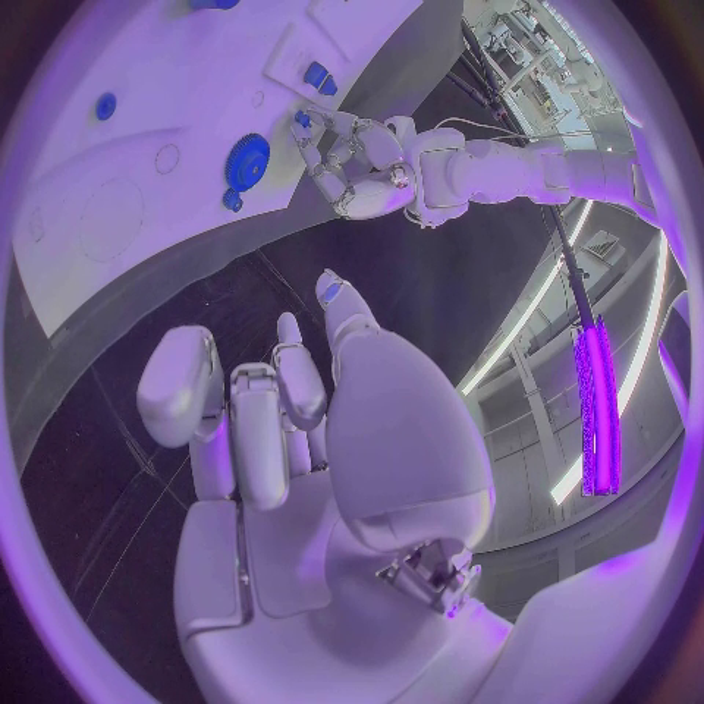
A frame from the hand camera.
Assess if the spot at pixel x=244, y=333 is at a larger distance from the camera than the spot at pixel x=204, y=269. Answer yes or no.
yes
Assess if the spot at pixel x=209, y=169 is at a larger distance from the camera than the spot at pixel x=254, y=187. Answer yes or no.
no
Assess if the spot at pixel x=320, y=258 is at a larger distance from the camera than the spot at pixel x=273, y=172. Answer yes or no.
yes
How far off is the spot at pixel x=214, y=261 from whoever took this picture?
Somewhere near 268 millimetres.
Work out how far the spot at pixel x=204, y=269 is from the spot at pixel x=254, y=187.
I'd say 127 millimetres.
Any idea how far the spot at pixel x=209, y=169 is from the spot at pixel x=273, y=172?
About 119 millimetres apart.
